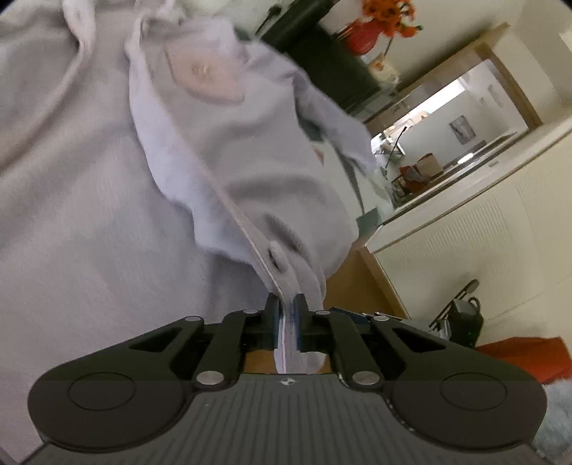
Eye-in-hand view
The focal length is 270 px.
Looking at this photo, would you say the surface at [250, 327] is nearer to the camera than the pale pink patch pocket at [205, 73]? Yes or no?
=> Yes.
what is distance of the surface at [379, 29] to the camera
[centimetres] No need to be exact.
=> It's about 59 cm away.
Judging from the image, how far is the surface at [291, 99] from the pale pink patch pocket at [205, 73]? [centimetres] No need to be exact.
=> About 14 cm.
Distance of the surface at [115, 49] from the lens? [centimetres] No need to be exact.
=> The surface at [115, 49] sits about 19 cm away.
